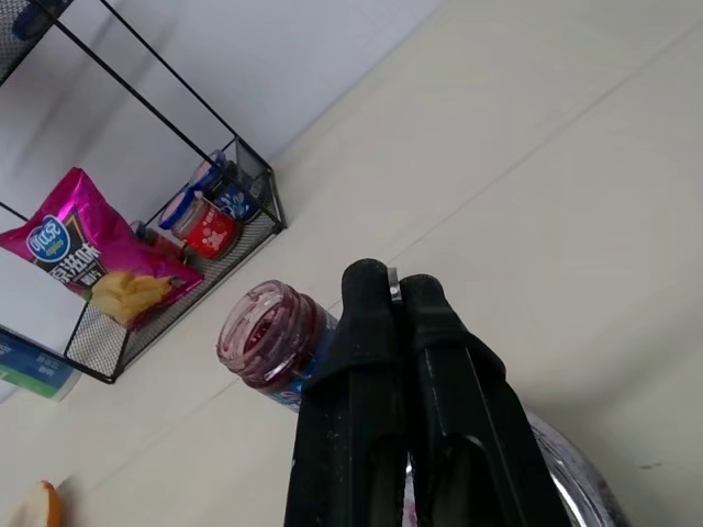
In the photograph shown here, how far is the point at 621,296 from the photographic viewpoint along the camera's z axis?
195mm

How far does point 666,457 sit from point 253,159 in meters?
0.540

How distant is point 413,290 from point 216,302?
40.8cm

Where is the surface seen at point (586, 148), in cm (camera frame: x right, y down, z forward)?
(14.6, -7.1, 26.4)

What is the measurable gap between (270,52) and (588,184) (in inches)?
18.16

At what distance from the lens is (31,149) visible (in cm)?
58.0

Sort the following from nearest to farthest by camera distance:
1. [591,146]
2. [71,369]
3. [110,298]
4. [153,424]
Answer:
[591,146] < [153,424] < [110,298] < [71,369]

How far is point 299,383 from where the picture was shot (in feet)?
0.737

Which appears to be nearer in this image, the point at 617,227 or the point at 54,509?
the point at 617,227

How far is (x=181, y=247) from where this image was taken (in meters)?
0.606

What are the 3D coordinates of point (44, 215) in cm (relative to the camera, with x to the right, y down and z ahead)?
(-32.5, -5.2, 46.1)

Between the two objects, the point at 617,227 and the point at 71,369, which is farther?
the point at 71,369

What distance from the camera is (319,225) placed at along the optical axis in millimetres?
422

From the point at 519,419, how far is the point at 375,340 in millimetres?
24

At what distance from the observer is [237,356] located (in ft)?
0.753

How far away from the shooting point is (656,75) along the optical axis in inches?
10.38

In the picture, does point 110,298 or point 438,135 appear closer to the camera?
point 438,135

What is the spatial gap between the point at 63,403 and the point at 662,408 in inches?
26.85

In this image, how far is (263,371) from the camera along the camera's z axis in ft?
0.726

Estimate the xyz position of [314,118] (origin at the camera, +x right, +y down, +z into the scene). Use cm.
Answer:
(-4.6, -21.0, 62.2)

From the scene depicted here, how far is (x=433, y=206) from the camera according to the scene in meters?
0.321

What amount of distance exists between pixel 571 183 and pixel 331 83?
0.430m

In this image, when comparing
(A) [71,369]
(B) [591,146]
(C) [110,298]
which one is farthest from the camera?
(A) [71,369]
